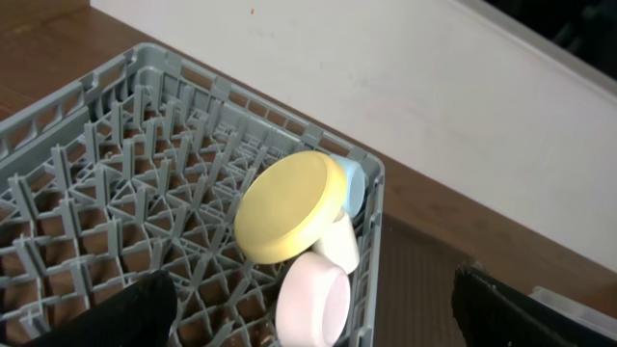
Report the depth value at the spot at 564,325. In centimetres, please. Answer in a sentence.
Answer:
The estimated depth of the spot at 564,325 from the camera is 6cm.
Range to the spot at 215,58? In centimetres, please. Answer in a sentence.
Answer:
The spot at 215,58 has a depth from the camera of 72cm.
What's the length of the vector from the spot at 355,212 to the spot at 433,200? In centimetres, please. Tell me briefly.
Answer:
Straight-line distance, the spot at 355,212 to the spot at 433,200: 33cm.
